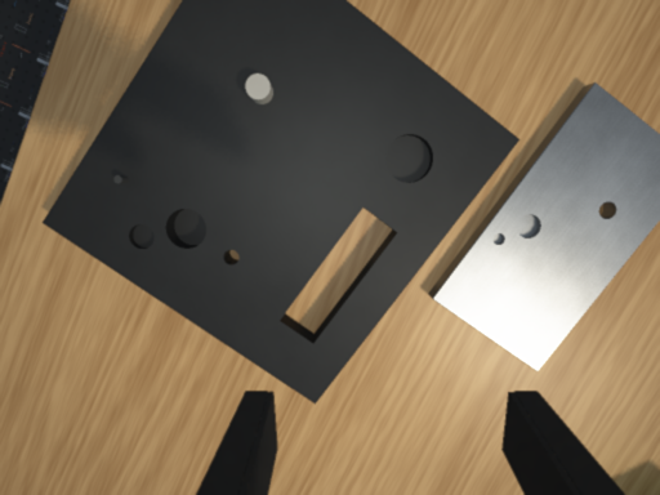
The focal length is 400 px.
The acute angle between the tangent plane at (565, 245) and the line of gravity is 90°.
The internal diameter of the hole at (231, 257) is 1 cm.
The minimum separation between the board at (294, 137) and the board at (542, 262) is 2 cm.
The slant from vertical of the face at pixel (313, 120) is 90°.
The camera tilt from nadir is 9°.
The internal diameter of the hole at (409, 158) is 3 cm.
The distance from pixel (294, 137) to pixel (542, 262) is 18 cm.
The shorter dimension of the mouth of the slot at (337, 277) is 3 cm.
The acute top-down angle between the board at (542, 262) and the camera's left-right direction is 55°.
